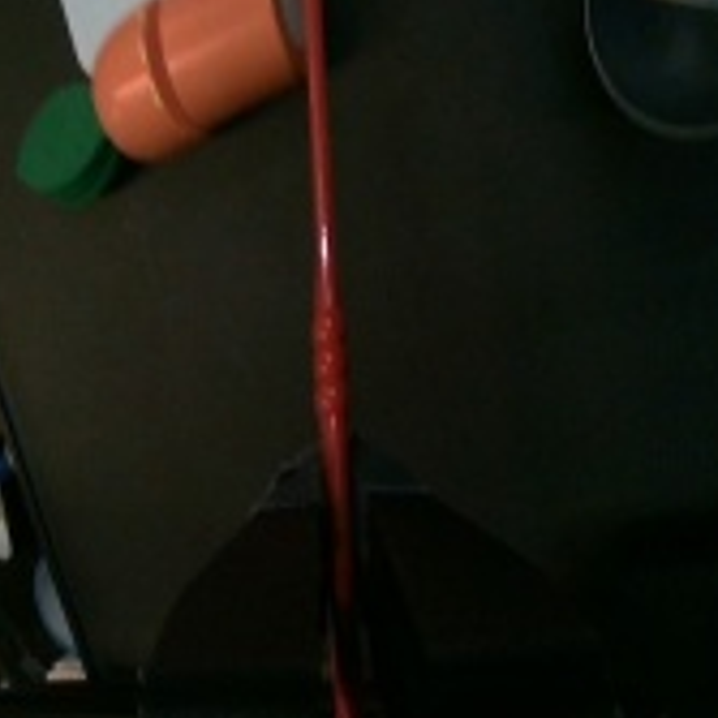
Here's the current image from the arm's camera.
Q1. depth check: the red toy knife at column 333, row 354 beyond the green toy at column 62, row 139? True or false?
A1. false

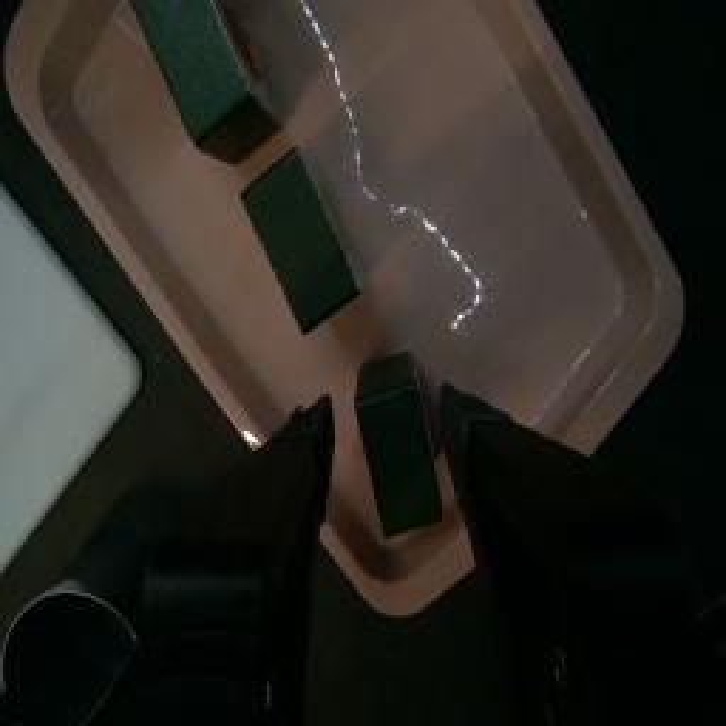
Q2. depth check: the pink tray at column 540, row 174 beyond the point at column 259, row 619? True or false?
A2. true

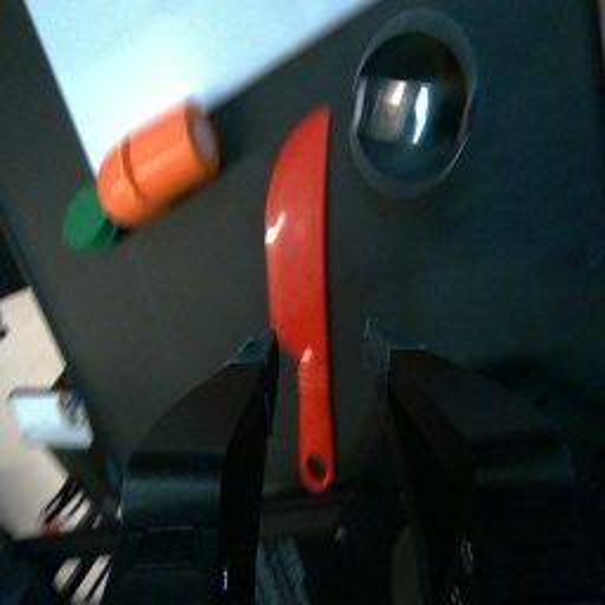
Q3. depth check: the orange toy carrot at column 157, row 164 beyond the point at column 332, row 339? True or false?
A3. false

